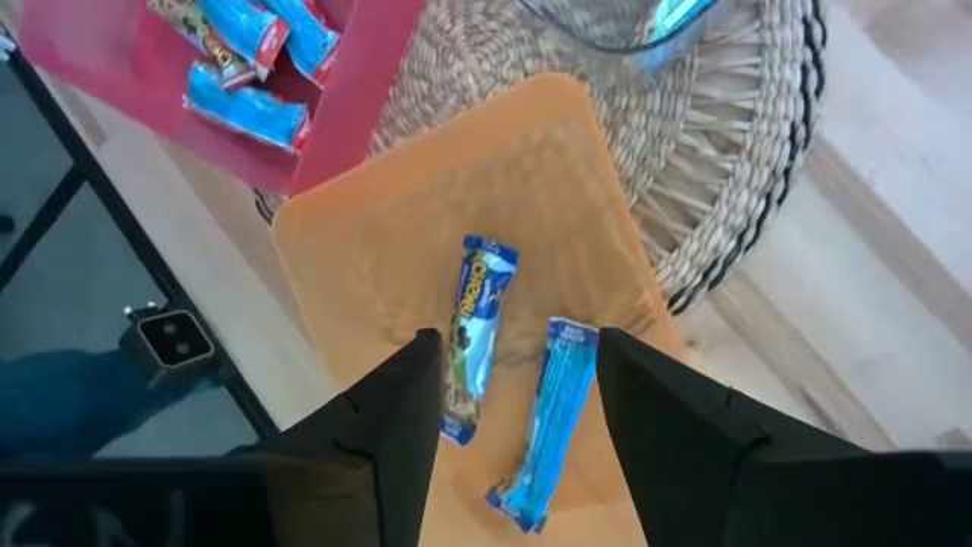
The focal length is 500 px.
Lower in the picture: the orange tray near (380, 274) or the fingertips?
the fingertips
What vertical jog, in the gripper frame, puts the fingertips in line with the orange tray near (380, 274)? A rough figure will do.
65 millimeters down
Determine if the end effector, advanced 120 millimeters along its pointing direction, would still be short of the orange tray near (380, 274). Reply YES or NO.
YES
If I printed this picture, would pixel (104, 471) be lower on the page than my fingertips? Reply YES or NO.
YES
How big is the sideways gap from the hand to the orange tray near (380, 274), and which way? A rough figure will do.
81 millimeters left
